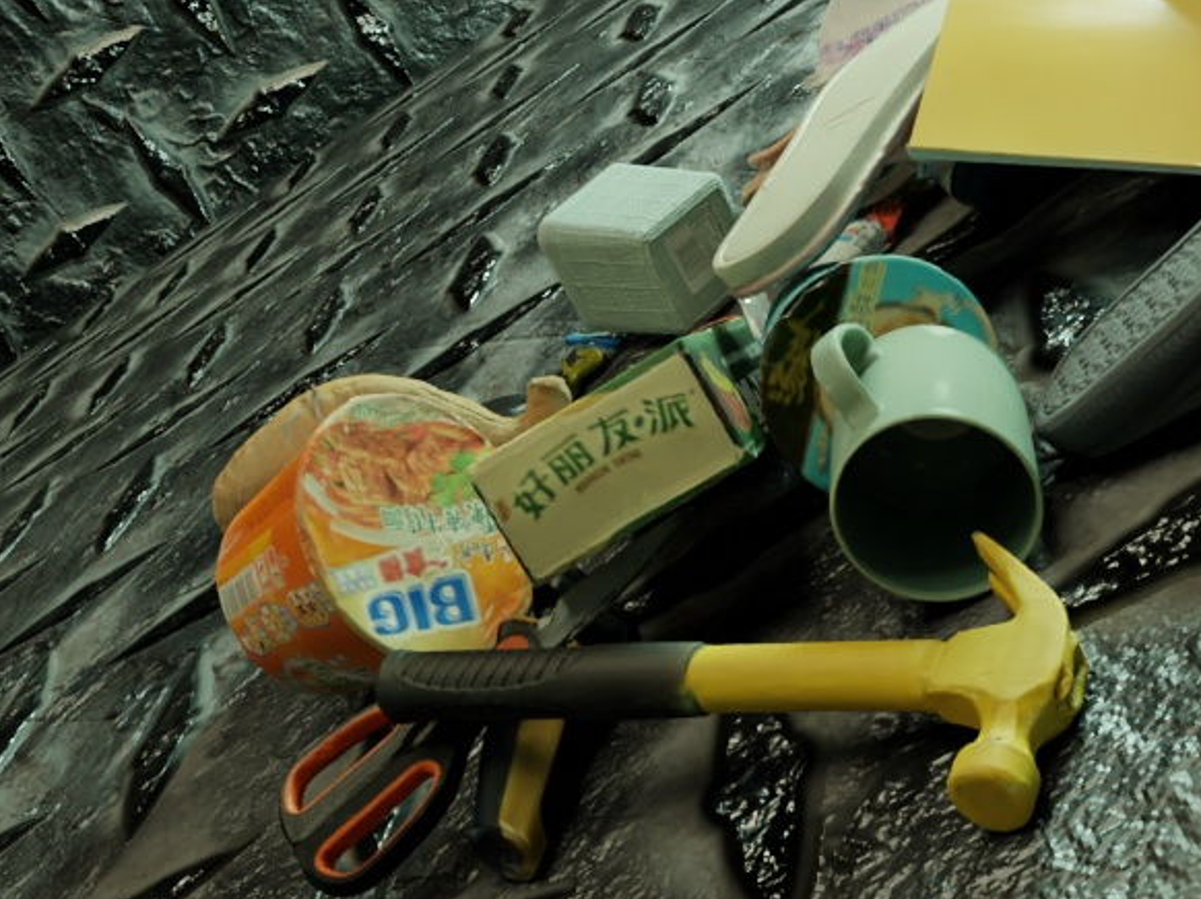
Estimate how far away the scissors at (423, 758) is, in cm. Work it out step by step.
Edge pixels: (306, 875), (691, 521)
True span across the line of sight ≈ 22.4 cm
Span in the image = √((691 - 306)² + (875 - 521)²) = 523 px
Focal length ≈ 1890 px
Depth = focal length · true span / span in the image = 1890 · 22.4 / 523 = 80.9 cm
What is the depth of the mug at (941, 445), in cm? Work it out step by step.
Edge pixels: (927, 324), (927, 603)
True span across the line of sight ≈ 11.4 cm
Span in the image = 603 - 324 = 279 px
Depth = focal length · true span / span in the image = 1890 · 11.4 / 279 = 77.2 cm
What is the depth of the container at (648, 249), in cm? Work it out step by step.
Edge pixels: (537, 227), (732, 226)
True span across the line of sight ≈ 12.7 cm
Span in the image = √((732 - 537)² + (227 - 226)²) = 195 px
Depth = focal length · true span / span in the image = 1890 · 12.7 / 195 = 123.1 cm
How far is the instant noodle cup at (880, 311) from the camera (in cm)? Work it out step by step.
Edge pixels: (769, 435), (963, 283)
True span across the line of sight ≈ 11.7 cm
Span in the image = √((963 - 769)² + (435 - 283)²) = 246 px
Depth = focal length · true span / span in the image = 1890 · 11.7 / 246 = 89.9 cm
